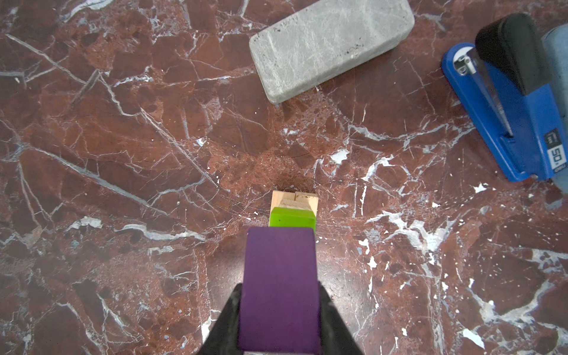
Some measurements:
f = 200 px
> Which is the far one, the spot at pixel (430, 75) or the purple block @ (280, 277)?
The spot at pixel (430, 75)
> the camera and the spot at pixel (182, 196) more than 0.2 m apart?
Yes
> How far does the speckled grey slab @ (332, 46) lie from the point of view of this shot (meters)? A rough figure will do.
0.21 m
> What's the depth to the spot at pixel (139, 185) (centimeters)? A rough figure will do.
26 cm
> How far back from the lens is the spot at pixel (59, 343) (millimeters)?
278 mm
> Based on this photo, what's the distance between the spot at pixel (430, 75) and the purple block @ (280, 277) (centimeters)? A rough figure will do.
27 cm
